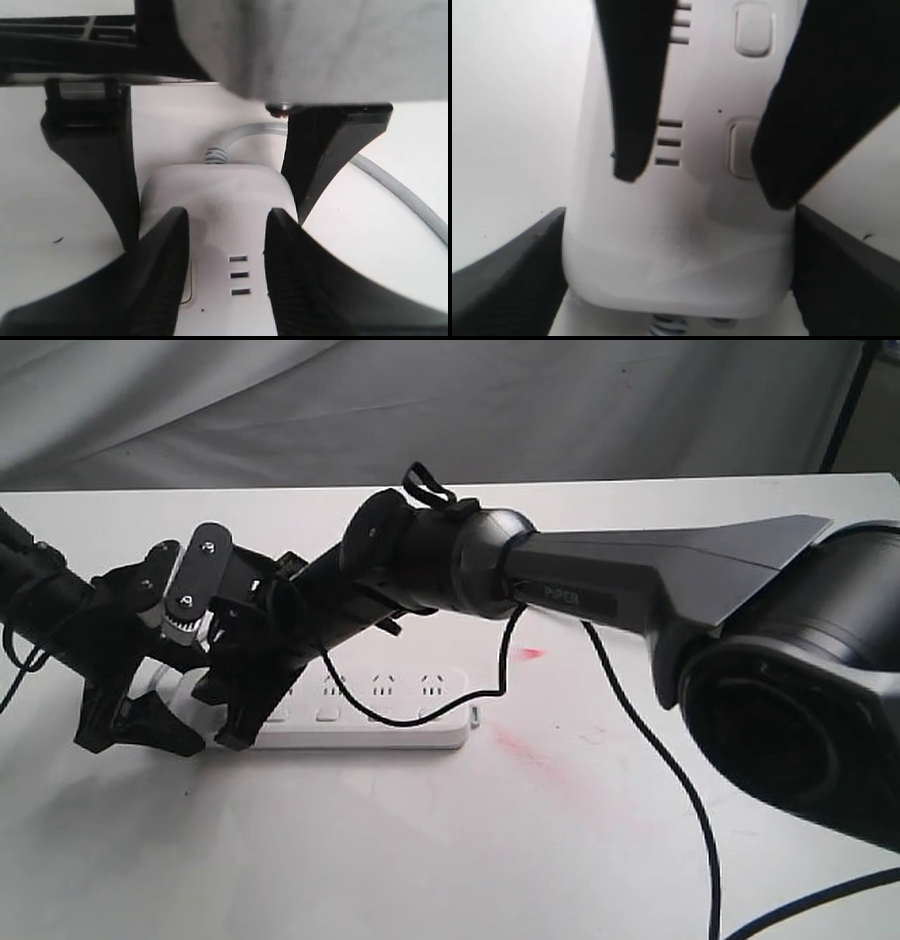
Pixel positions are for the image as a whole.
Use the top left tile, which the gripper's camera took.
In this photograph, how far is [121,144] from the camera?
109 millimetres

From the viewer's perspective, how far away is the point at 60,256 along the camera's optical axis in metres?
0.16

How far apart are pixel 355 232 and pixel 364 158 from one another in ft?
0.15

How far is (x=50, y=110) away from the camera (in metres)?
0.11

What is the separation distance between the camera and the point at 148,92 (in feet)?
0.69

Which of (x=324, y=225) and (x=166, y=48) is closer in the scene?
(x=166, y=48)

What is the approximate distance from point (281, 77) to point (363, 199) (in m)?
0.17

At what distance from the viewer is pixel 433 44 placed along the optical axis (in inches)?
1.81

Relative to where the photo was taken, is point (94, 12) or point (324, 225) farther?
point (94, 12)

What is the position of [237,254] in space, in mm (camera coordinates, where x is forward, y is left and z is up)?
(143, -6, -41)

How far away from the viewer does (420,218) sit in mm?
197

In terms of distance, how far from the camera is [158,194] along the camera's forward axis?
150 millimetres

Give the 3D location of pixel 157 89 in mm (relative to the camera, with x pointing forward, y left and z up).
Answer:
(212, 41, 40)

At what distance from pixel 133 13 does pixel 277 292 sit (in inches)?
8.03

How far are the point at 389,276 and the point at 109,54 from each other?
6.66 inches

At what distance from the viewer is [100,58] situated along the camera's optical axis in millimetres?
102

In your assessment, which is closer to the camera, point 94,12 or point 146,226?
point 146,226
